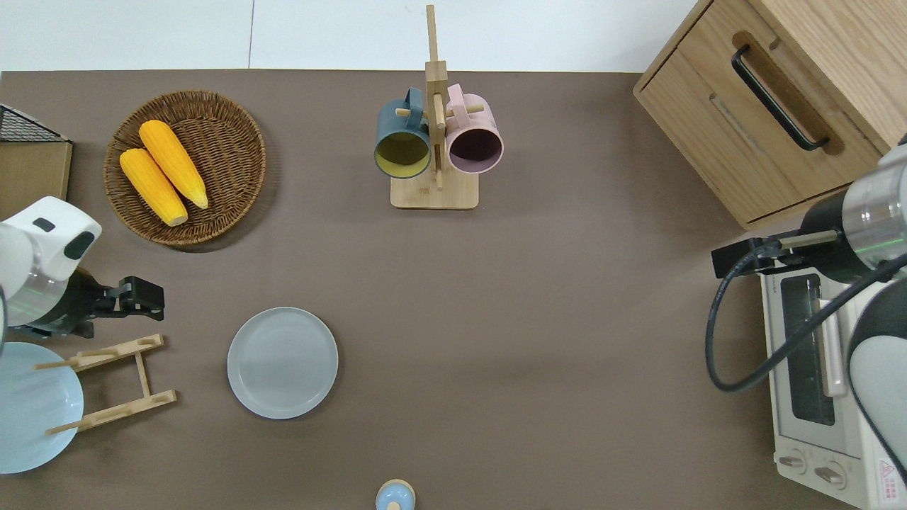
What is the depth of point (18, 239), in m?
0.443
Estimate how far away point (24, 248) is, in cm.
44.3
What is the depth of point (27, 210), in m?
0.485
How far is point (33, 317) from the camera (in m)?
0.487
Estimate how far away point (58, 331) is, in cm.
57.8
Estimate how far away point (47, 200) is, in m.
0.495
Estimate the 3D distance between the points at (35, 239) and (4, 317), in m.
0.076
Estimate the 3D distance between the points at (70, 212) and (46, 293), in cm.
8.2
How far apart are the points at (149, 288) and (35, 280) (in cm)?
14.0
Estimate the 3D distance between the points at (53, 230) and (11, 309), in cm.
8.0
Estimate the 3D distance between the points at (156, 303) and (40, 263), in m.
0.147
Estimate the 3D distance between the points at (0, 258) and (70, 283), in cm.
8.8
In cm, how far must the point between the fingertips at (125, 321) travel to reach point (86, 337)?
4.6
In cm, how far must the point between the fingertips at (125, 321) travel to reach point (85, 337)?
4.7
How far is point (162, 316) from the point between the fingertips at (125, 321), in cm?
4.9
